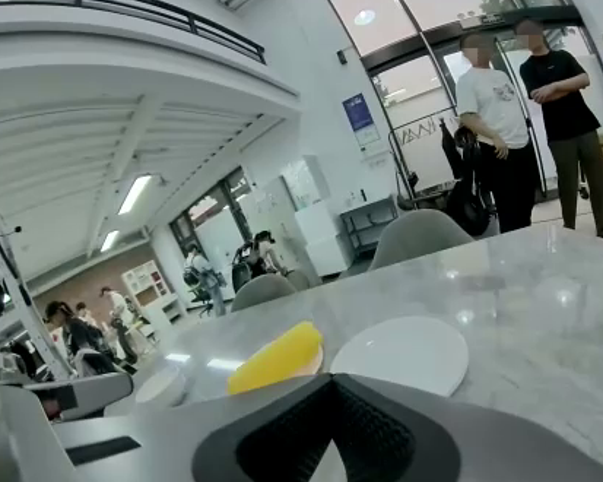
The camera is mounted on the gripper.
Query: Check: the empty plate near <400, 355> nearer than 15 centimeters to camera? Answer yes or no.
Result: no
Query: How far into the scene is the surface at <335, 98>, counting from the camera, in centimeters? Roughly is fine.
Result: 287 centimeters
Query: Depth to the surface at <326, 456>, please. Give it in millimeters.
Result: 148 millimeters
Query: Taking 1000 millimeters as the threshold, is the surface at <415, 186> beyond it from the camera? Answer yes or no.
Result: yes
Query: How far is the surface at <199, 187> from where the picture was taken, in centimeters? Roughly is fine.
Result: 451 centimeters
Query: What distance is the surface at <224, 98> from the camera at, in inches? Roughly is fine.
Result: 86 inches
